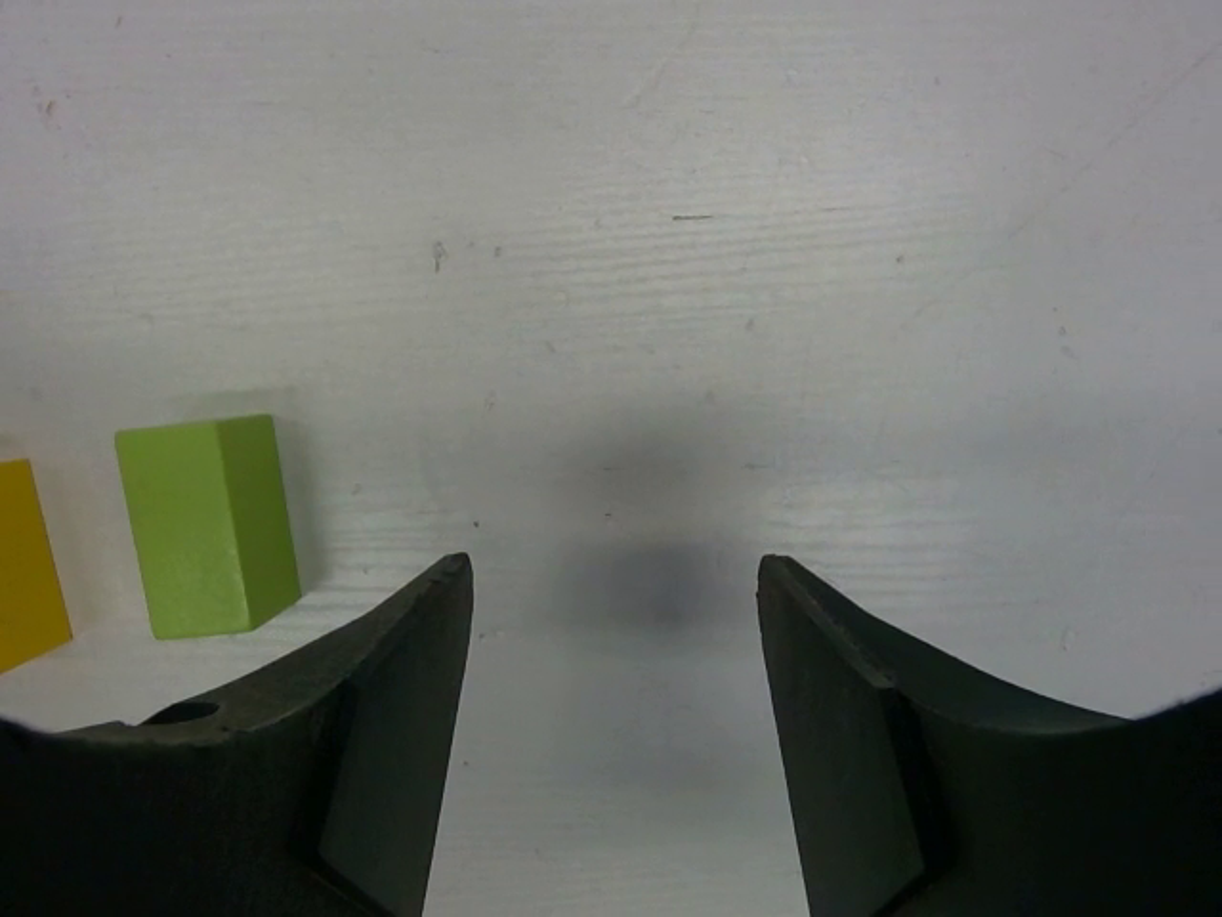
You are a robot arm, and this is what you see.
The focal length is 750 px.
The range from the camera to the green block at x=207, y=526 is 0.167 metres.
